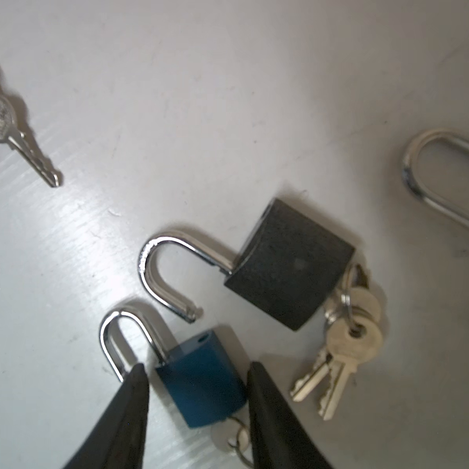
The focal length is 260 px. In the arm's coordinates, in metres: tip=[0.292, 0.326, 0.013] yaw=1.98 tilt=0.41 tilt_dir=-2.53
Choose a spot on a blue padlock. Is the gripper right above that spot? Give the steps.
Blue padlock: at (199, 381)
Going straight down, the gripper lands at: (195, 378)
Gap right in the picture ~ 0.002 m
Gap up in the picture ~ 0.002 m
Picture right, in the arm's axes = (cos(yaw), sin(yaw)) = (cos(1.98), sin(1.98)) = (-0.398, 0.917)
Picture up, in the arm's axes = (-sin(yaw), cos(yaw)) = (-0.917, -0.398)
Move = gap right * picture right + gap up * picture up = 0.002 * (-0.398, 0.917) + 0.002 * (-0.917, -0.398) = (-0.003, 0.001) m
Goal = tip + move = (0.292, 0.326) + (-0.003, 0.001) = (0.289, 0.327) m
Length of the move = sqrt((-0.003)**2 + 0.001**2) = 0.003 m
Lined up (within 0.02 m)? 0.003 < 0.02, so yes
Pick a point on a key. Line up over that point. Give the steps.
Key: at (222, 441)
Going straight down, the gripper lands at: (195, 378)
Gap right in the picture ~ 0.011 m
Gap up in the picture ~ -0.025 m
Picture right, in the arm's axes = (cos(yaw), sin(yaw)) = (cos(1.98), sin(1.98)) = (-0.398, 0.917)
Picture up, in the arm's axes = (-sin(yaw), cos(yaw)) = (-0.917, -0.398)
Move = gap right * picture right + gap up * picture up = 0.011 * (-0.398, 0.917) + (-0.025) * (-0.917, -0.398) = (0.019, 0.020) m
Goal = tip + move = (0.292, 0.326) + (0.019, 0.020) = (0.311, 0.346) m
Length of the move = sqrt(0.019**2 + 0.020**2) = 0.028 m
Already lined up (within 0.02 m)? 0.028 >= 0.02, so no
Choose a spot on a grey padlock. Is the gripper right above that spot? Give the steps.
Grey padlock: at (288, 264)
Going straight down, the gripper lands at: (195, 378)
Gap right in the picture ~ 0.029 m
Gap up in the picture ~ 0.042 m
Picture right, in the arm's axes = (cos(yaw), sin(yaw)) = (cos(1.98), sin(1.98)) = (-0.398, 0.917)
Picture up, in the arm's axes = (-sin(yaw), cos(yaw)) = (-0.917, -0.398)
Move = gap right * picture right + gap up * picture up = 0.029 * (-0.398, 0.917) + 0.042 * (-0.917, -0.398) = (-0.050, 0.010) m
Goal = tip + move = (0.292, 0.326) + (-0.050, 0.010) = (0.242, 0.336) m
Length of the move = sqrt((-0.050)**2 + 0.010**2) = 0.051 m
Lined up (within 0.02 m)? 0.051 >= 0.02, so no
